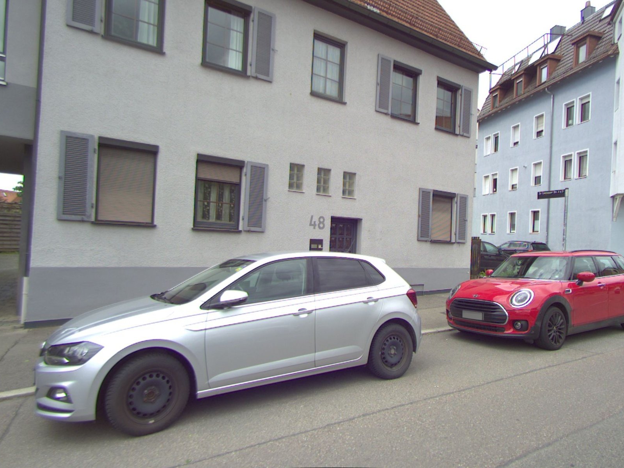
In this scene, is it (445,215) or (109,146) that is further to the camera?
(445,215)

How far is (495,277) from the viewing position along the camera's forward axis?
6.21 metres

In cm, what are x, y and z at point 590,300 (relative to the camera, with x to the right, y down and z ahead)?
(456, 104, 600)

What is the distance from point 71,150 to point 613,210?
918 inches

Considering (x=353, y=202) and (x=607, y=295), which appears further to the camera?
(x=353, y=202)

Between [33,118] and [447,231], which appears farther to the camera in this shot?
[447,231]

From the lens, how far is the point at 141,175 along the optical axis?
7346 millimetres

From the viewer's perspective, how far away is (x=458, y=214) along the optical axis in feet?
37.0

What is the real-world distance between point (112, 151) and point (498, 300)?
6.94 meters

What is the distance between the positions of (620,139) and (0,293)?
2435 cm

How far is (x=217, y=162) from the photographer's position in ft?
26.3

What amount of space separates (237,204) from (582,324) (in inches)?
262

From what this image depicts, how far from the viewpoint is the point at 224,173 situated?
8096mm

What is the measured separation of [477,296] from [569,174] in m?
20.8

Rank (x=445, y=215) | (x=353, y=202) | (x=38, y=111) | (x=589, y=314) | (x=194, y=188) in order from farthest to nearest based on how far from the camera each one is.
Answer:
(x=445, y=215), (x=353, y=202), (x=194, y=188), (x=38, y=111), (x=589, y=314)

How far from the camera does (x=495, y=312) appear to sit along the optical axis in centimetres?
558

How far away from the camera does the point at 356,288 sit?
168 inches

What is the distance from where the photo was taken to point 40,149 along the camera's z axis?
655cm

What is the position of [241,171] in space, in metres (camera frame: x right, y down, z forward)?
(-1.47, -1.27, 8.15)

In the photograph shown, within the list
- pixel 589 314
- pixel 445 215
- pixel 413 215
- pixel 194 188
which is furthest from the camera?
pixel 445 215

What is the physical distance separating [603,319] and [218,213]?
7.52 m

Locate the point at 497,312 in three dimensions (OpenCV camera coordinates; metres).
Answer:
(2.76, 1.12, 5.52)

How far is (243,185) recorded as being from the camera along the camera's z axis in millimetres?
8126
